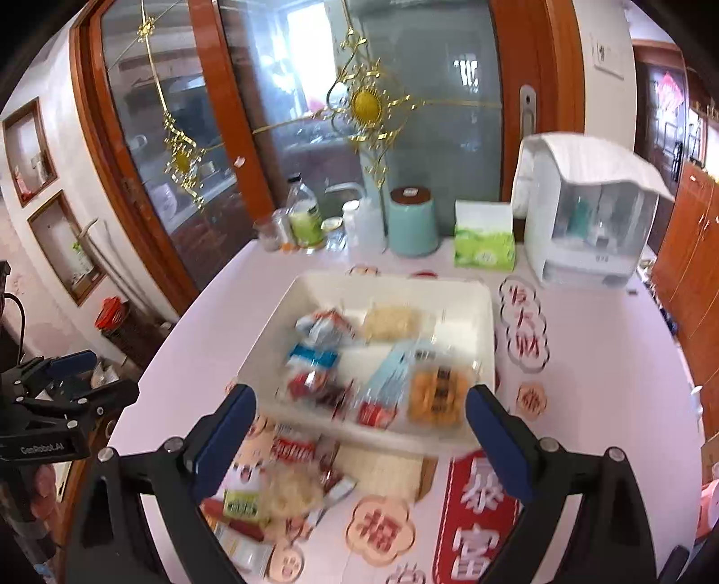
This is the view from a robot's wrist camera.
Where along the depth axis is the spot at (379, 272), counting from the camera?
Roughly 0.574 m.
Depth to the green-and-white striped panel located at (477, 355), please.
Not in view.
Range to the spot at (367, 351)?
Roughly 0.434 m.
